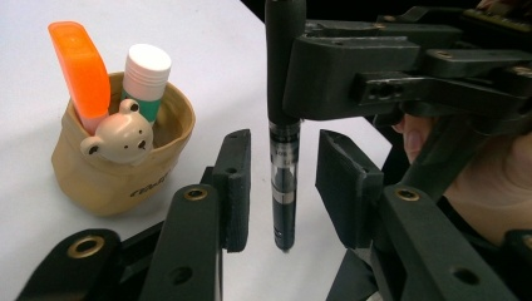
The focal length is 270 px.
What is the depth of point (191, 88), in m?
0.319
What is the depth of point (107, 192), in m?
0.172
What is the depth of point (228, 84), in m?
0.358
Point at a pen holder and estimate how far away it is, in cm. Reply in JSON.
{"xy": [118, 168], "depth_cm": 15.6}
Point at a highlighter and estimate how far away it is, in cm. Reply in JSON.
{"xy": [82, 74], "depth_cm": 11.8}
